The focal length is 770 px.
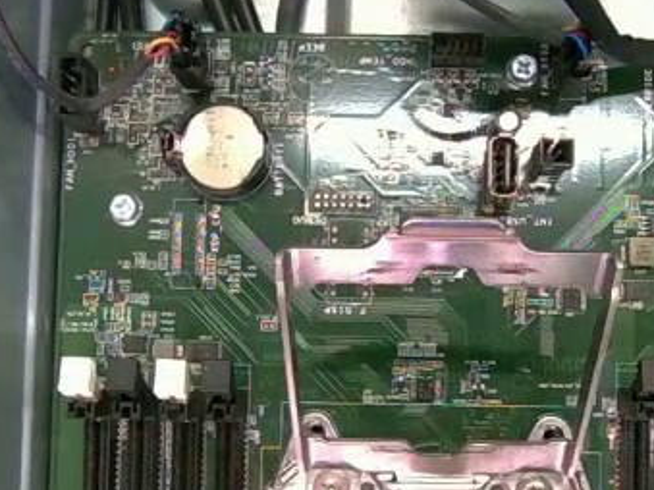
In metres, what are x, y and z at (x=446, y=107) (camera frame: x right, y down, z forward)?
(0.029, -0.033, 0.187)

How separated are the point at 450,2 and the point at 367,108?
0.135 feet

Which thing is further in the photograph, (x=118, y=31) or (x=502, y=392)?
(x=118, y=31)

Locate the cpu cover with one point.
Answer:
(446, 259)

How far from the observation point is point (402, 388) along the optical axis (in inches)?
6.97

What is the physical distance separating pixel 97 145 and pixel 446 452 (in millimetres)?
111

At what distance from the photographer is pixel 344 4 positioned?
209mm

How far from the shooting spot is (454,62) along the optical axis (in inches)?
7.37

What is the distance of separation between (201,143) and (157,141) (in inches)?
0.56

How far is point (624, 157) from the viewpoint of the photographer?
0.18 meters

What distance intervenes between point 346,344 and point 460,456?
0.04 meters

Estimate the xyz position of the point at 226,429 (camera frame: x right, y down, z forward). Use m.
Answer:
(-0.023, 0.042, 0.175)

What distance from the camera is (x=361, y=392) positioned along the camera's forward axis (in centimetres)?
17.8

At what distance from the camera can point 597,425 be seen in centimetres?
17.0

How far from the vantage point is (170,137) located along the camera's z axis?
18.4 centimetres

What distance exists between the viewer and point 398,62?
190 millimetres

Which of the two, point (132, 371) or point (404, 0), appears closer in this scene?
point (132, 371)

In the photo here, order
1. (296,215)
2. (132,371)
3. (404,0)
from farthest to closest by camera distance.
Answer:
(404,0)
(296,215)
(132,371)
